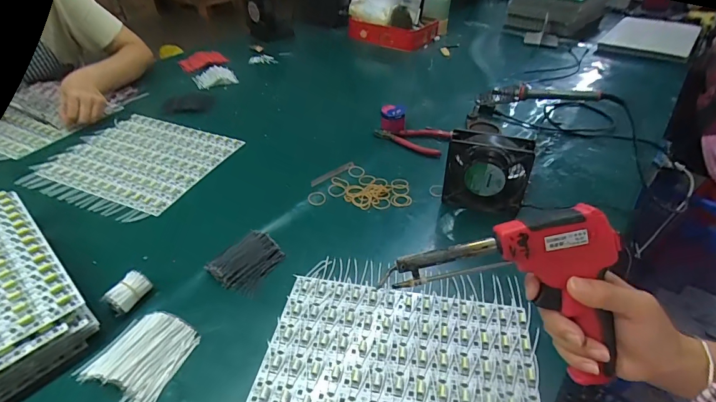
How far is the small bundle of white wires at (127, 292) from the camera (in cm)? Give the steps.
Edges: (111, 308), (144, 275)
Physical size ≈ 5.9 cm
Size in pixels = √((144 - 111)² + (308 - 275)²) = 47 px
Focal length ≈ 380 px
Distance from the camera = focal length × physical size / size in pixels = 380 × 5.9 / 47 = 47.7 cm
